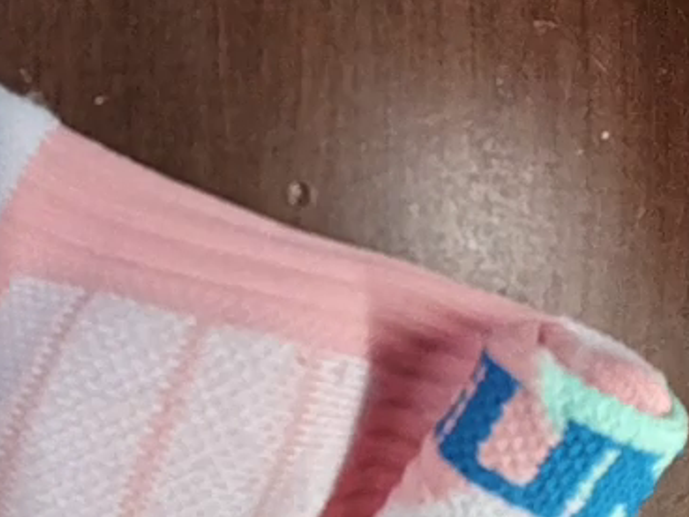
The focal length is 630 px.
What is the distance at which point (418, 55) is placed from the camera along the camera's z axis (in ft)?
0.291

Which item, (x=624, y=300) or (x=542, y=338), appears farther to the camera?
(x=624, y=300)

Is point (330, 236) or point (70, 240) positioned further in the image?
point (330, 236)

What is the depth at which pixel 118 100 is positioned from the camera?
0.262 feet

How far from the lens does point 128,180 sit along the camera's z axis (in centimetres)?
7.1

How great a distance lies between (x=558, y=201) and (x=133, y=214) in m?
0.063

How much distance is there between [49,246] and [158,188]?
1.5 cm

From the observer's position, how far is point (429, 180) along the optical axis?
0.294 ft

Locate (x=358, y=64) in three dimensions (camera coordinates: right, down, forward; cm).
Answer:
(0.2, -2.7, 8.7)

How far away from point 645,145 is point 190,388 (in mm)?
82

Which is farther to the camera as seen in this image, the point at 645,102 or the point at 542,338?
the point at 645,102

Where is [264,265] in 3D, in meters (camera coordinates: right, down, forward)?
(-0.009, 0.001, 0.073)

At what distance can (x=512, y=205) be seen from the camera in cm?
9.3

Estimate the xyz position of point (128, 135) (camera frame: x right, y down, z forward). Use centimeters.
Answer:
(-2.9, -1.7, 8.0)

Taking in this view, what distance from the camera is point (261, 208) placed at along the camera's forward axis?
85 mm

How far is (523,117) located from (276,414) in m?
0.058

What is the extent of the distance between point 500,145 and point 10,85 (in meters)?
0.071

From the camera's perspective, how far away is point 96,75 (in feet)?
0.259

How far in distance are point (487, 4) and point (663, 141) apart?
0.126 ft

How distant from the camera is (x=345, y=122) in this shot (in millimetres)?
87

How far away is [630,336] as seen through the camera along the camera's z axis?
99 mm
